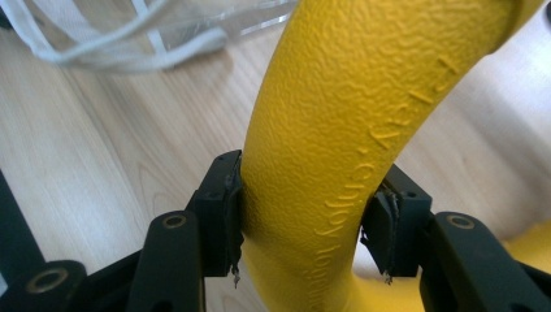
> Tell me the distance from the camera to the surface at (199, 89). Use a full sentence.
The depth of the surface at (199, 89) is 258 millimeters.
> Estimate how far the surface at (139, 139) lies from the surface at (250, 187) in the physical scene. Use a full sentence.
Measured point to point, the surface at (250, 187) and the surface at (139, 139) are 203 millimeters apart.
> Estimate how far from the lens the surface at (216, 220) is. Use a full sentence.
Along the camera's viewing axis, the surface at (216, 220) is 72 millimeters out.
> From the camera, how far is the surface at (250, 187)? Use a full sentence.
Relative to the camera, the surface at (250, 187) sits at a depth of 80 millimeters.
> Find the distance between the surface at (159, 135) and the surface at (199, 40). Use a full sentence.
The distance separating the surface at (159, 135) and the surface at (199, 40) is roughly 89 millimeters.
